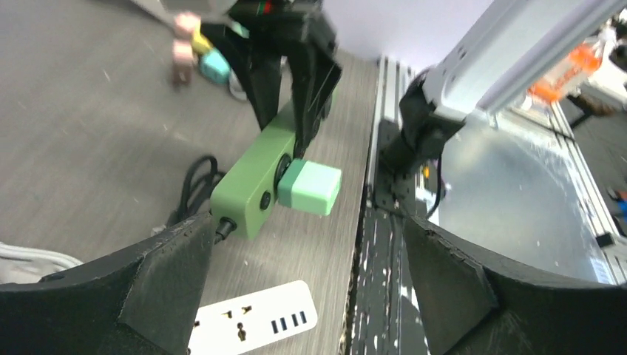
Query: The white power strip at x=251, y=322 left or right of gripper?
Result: left
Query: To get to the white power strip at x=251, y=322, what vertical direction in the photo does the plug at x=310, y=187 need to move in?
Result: down
